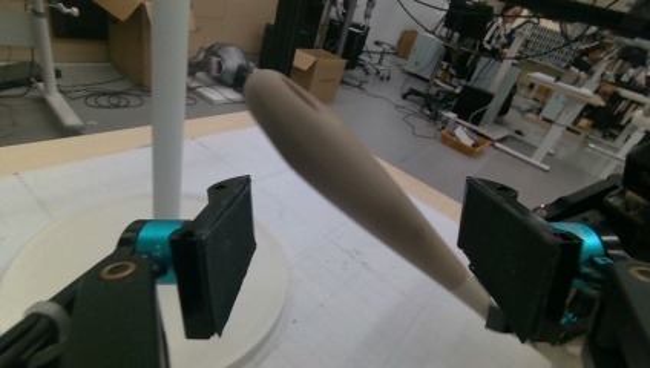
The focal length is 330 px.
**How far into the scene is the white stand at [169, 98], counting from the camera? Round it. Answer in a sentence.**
The distance from the camera to the white stand at [169, 98] is 0.2 metres.

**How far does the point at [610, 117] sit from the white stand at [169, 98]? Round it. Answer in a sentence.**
The distance separating the white stand at [169, 98] and the point at [610, 117] is roughly 4.9 metres.

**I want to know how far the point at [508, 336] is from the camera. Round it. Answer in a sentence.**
Looking through the camera, the point at [508, 336] is about 0.3 metres away.

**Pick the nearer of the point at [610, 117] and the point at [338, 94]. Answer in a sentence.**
Between the point at [610, 117] and the point at [338, 94], the one more in the foreground is the point at [338, 94].

